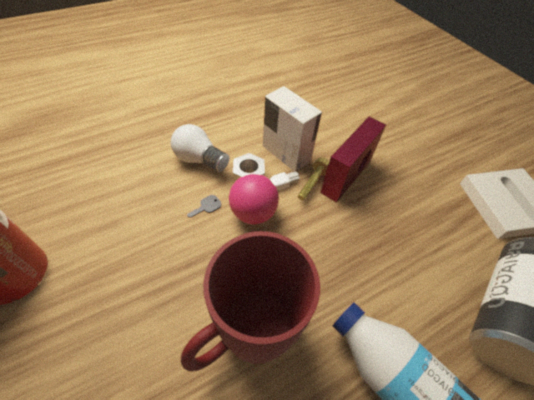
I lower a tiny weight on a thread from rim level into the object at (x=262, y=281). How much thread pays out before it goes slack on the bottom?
10.4 cm.
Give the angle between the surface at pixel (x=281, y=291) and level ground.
84 degrees.
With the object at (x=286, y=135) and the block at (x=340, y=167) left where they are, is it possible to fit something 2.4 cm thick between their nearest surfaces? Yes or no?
Yes.
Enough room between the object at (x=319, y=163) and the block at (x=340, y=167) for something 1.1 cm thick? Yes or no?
No.
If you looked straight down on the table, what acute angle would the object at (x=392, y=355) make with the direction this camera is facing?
46 degrees.
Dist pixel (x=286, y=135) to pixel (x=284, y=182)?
5.7 cm.
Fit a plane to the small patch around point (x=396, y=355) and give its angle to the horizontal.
10 degrees.
